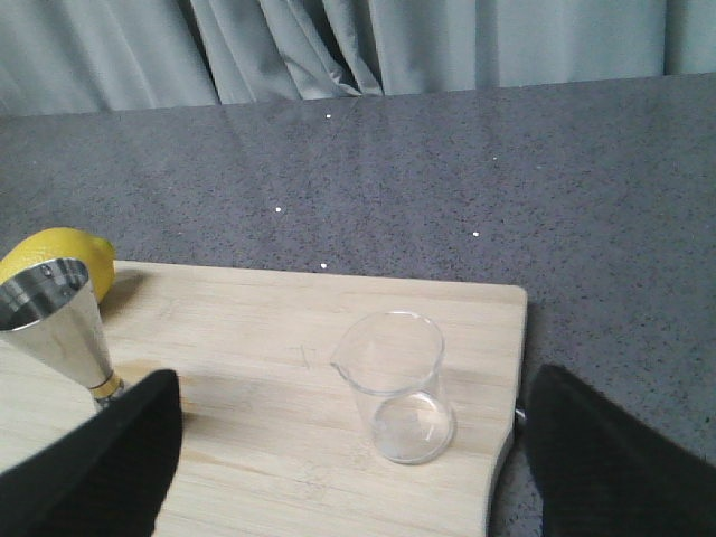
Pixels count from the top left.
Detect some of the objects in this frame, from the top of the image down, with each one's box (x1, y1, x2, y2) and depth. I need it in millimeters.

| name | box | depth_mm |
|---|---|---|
| gray curtain | [0, 0, 716, 115] | 744 |
| yellow lemon | [0, 227, 115, 302] | 398 |
| silver metal jigger | [0, 258, 124, 409] | 272 |
| wooden board | [0, 262, 527, 537] | 299 |

